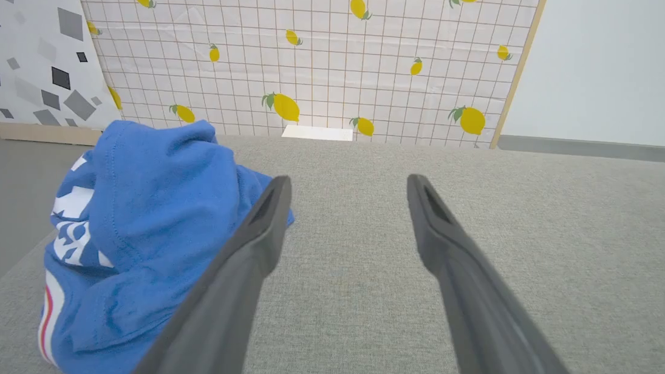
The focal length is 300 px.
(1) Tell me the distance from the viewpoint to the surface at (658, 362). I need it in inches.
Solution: 7.3 inches
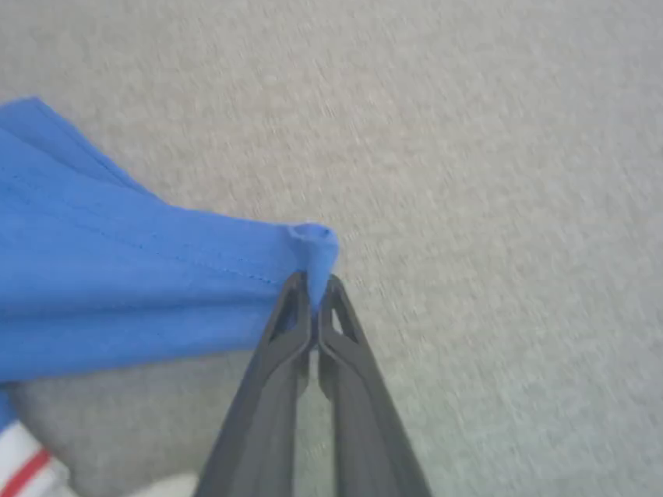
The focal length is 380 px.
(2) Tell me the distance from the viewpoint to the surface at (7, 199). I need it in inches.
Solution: 4.7 inches
